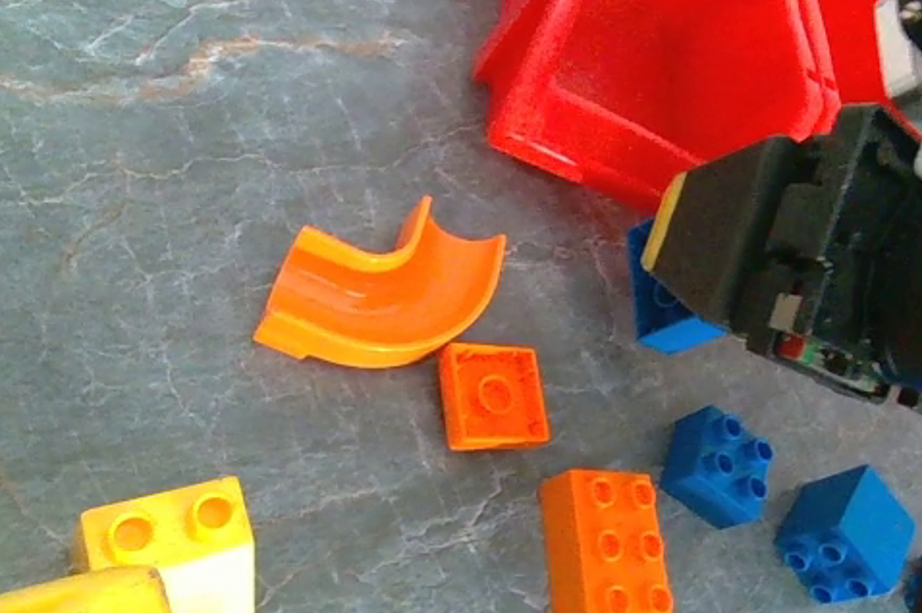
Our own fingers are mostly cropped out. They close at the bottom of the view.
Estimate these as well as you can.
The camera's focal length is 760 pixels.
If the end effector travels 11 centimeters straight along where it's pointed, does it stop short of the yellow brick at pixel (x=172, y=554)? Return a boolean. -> False
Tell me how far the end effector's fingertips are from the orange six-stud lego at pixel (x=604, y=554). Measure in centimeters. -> It's 13.4 centimeters.
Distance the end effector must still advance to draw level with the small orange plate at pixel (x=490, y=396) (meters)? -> I'd say 0.138 meters.
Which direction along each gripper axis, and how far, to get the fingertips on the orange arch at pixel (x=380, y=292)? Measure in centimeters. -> Measured from the fingertips in the gripper's frame, the orange arch at pixel (x=380, y=292) lies 4.8 centimeters to the left, 2.1 centimeters down and 14.2 centimeters forward.
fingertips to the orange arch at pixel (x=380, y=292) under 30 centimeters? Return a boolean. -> True
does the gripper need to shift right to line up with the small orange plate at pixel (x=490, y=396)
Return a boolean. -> False
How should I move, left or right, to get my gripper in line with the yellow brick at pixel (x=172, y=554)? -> Left, that's it.
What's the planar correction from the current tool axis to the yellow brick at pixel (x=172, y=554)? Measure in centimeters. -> The sideways and vertical offset from the gripper's axis to the yellow brick at pixel (x=172, y=554) is 7.5 centimeters to the left and 3.9 centimeters down.
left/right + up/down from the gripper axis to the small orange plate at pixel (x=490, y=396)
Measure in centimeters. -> The sideways and vertical offset from the gripper's axis to the small orange plate at pixel (x=490, y=396) is 1.5 centimeters to the left and 5.5 centimeters down.
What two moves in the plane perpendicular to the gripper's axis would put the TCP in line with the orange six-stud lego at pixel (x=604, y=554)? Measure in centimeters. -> It's 2.0 centimeters to the right and 8.6 centimeters down.
